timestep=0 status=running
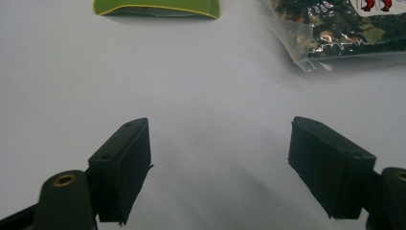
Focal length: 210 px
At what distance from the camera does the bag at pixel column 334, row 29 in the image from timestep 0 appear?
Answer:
About 16.6 cm
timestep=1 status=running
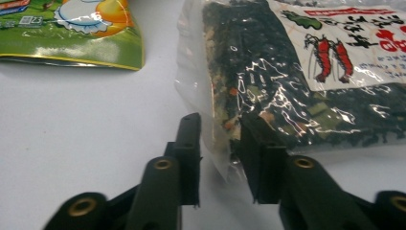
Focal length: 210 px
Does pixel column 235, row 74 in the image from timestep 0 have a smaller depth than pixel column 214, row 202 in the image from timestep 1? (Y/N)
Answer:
N
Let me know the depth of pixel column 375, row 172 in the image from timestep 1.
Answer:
About 12.5 cm
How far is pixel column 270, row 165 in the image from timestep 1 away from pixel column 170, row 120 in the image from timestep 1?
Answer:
About 8.6 cm
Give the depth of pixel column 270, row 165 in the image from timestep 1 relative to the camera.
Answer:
About 7.2 cm
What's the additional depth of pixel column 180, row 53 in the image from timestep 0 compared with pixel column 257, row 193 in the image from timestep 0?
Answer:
About 7.3 cm
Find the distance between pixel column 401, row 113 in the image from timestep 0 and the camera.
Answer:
About 14.8 cm
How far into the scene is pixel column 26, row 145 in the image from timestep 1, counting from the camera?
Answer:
About 13.1 cm
